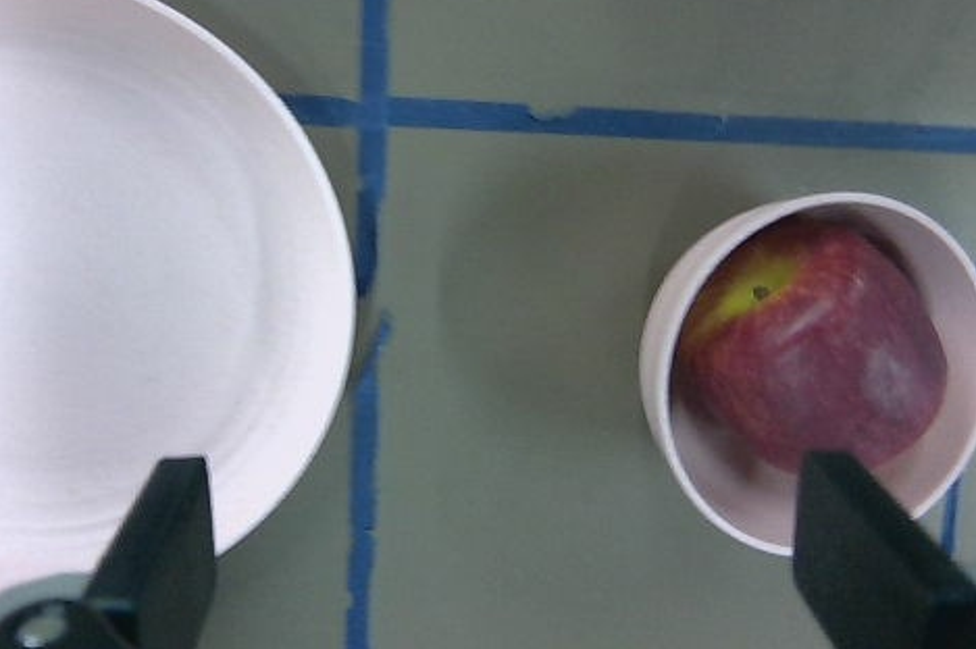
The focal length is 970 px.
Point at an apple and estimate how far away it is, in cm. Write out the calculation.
Position in the image: (810, 346)
Edge pixels: (748, 446), (889, 258)
Apparent size = sqrt((889 - 748)^2 + (446 - 258)^2) = 235 px
Actual size ≈ 7.6 cm
Distance from the camera = focal length * actual size / apparent size = 970 * 7.6 / 235 = 31.4 cm
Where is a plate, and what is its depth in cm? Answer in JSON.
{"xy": [50, 267], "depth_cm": 30.9}
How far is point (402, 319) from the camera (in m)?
0.337
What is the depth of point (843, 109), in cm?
35.6
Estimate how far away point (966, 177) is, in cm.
37.0
